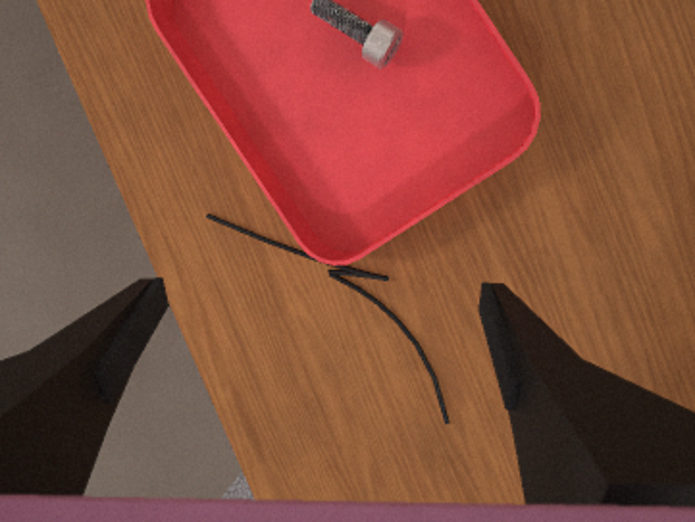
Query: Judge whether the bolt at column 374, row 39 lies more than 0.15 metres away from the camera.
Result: Yes.
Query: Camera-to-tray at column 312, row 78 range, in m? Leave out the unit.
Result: 0.399
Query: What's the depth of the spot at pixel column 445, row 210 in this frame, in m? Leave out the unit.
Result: 0.397
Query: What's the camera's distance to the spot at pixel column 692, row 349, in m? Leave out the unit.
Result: 0.369
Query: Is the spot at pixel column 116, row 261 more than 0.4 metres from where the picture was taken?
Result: Yes.
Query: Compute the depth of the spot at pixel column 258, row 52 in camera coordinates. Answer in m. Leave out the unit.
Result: 0.407
